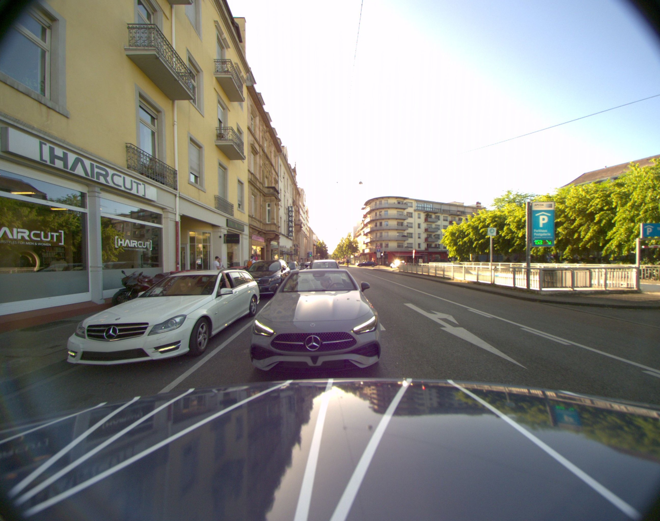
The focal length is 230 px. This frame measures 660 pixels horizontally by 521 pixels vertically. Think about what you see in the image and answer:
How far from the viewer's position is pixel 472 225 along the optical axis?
30362 mm

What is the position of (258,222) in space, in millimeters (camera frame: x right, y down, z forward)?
(-6815, -3771, 21705)

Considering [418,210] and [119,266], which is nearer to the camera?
[119,266]

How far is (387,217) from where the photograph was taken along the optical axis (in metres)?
59.9

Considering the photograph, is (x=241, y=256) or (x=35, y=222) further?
(x=241, y=256)

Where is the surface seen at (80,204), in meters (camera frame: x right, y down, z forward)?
(-7.13, -1.67, 6.58)

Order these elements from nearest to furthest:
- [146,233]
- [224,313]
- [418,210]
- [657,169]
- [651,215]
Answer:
1. [224,313]
2. [146,233]
3. [651,215]
4. [657,169]
5. [418,210]

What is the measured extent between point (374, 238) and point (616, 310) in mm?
55284

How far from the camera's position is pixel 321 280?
4.73 meters

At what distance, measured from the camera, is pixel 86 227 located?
6.58 metres

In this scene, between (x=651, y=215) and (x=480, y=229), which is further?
(x=480, y=229)

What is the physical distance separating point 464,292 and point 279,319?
450 inches

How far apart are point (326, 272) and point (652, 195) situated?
18131mm

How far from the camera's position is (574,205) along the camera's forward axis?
20.4 meters

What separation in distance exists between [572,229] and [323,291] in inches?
958

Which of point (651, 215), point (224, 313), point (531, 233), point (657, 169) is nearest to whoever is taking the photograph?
point (224, 313)

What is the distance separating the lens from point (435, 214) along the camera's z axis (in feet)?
221

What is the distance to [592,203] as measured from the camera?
685 inches

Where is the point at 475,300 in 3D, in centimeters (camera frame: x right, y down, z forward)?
(601, 155, 964)

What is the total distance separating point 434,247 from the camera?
6531cm

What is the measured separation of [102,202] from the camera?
23.3 feet

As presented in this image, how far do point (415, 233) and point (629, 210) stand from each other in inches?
1964

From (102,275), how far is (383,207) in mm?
58832
